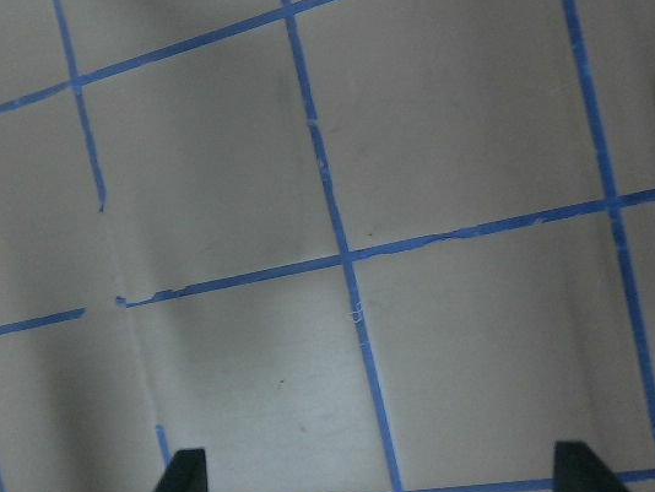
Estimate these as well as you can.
Tell me the distance from the viewpoint to point 491,242. (Unit: cm)
about 50.7 centimetres
is point 612,335 further away than 30 centimetres from cam
True or false?
true
how much behind point 623,77 is point 217,39
(Unit: cm)
about 9.3 centimetres
